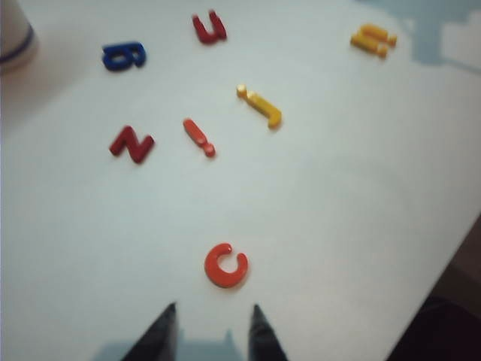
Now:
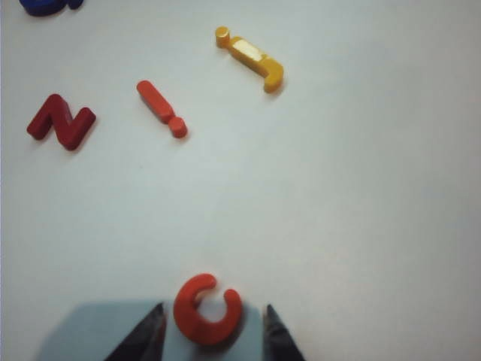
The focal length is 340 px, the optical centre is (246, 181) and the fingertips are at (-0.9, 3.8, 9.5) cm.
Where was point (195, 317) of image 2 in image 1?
[217, 268]
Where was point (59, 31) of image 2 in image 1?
[129, 82]
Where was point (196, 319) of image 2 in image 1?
[218, 270]
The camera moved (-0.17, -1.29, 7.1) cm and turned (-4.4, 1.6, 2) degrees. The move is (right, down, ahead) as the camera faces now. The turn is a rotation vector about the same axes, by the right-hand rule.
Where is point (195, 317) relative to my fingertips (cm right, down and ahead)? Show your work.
In image 1: (217, 268)
Lens distortion: small
Corrected for the turn = (217, 268) rotated by (4.4, -1.6, -2) degrees = (211, 242)
Parallax in y = 242 - 317 = -75 px
Pixels from centre = 242 - 181 = 61 px
Depth = (focal length · move down - pixels from centre · move ahead) / parallax = (340 · (-1.29) - 61 · 7.1) / (-75) = (-438.6 - 433.1) / (-75) = -871.7 / (-75) = 11.6 cm
Right of the camera = (x - centre x) · depth / focal length = (195 - 246) · 11.6 / 340 = -1.7 cm
Down from the camera = (y - centre y) · depth / focal length = (317 - 181) · 11.6 / 340 = 4.6 cm
Offset = (right, down, depth) - fingertips = (-1.7, 4.6, 11.6) - (-0.9, 3.8, 9.5) = (-0.8, 0.8, 2.1) cm
Between the fingers? maybe
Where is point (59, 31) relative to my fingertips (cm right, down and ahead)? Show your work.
In image 1: (129, 82)
Lens distortion: small
Corrected for the turn = (129, 82) rotated by (4.4, -1.6, -2) degrees = (111, 56)
Parallax in x = 111 - 59 = 52 px
Pixels from centre = 111 - 246 = -135 px
Depth = (focal length · move right - pixels from centre · move ahead) / parallax = (340 · (-0.17) - (-135) · 7.1) / 52 = (-57.8 - (-958.5)) / 52 = 900.7 / 52 = 17.3 cm
Right of the camera = (x - centre x) · depth / focal length = (59 - 246) · 17.3 / 340 = -9.5 cm
Down from the camera = (y - centre y) · depth / focal length = (31 - 181) · 17.3 / 340 = -7.6 cm
Offset = (right, down, depth) - fingertips = (-9.5, -7.6, 17.3) - (-0.9, 3.8, 9.5) = (-8.6, -11.4, 7.8) cm
Between the fingers? no
